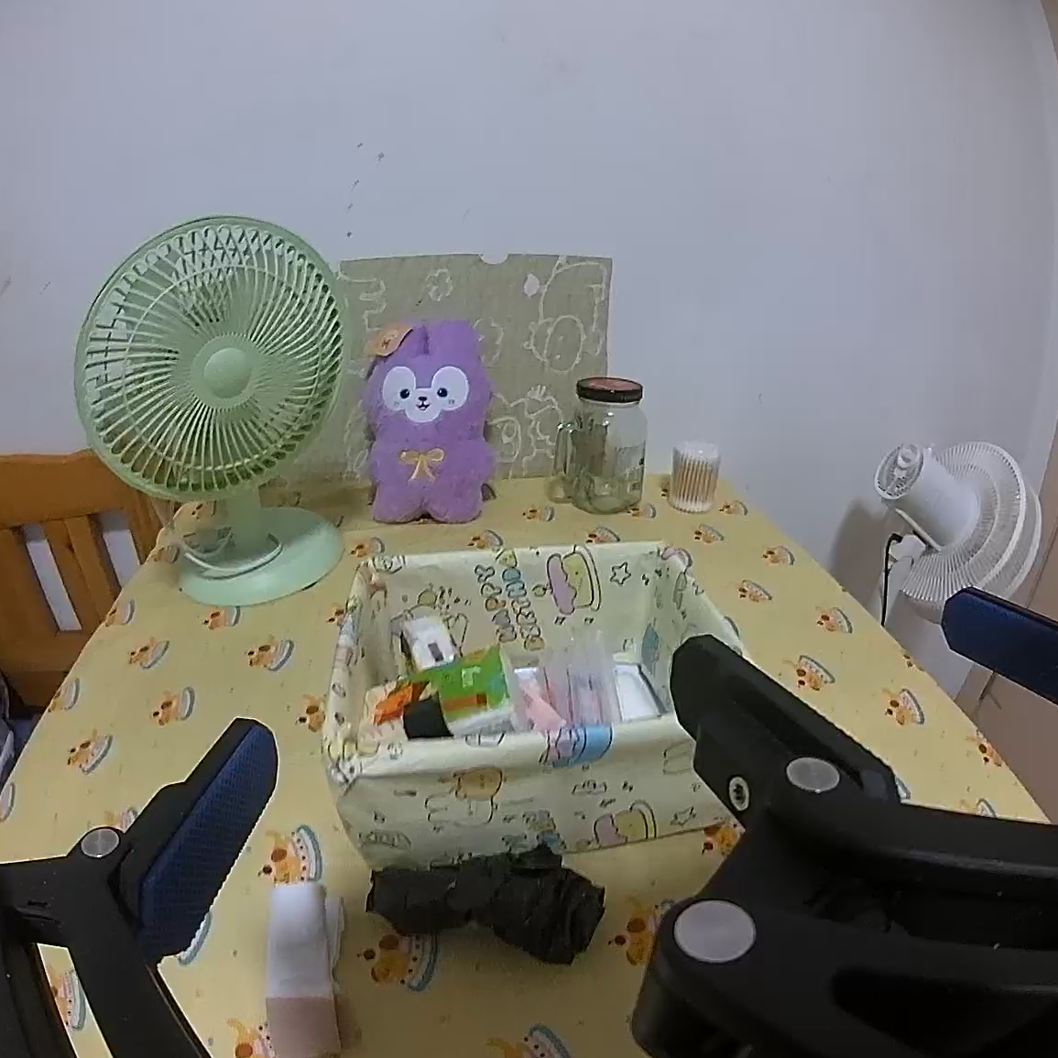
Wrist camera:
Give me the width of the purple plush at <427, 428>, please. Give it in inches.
4.9 in wide.

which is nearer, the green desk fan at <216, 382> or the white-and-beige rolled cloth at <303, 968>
The white-and-beige rolled cloth is nearer.

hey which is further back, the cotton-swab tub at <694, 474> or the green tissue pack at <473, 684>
The farther one is the cotton-swab tub.

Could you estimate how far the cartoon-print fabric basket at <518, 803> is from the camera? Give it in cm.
The cartoon-print fabric basket at <518, 803> sits about 22.9 cm away.

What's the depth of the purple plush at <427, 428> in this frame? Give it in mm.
The purple plush at <427, 428> sits about 564 mm away.

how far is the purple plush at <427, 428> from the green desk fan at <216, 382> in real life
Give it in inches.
Just about 10.1 in.

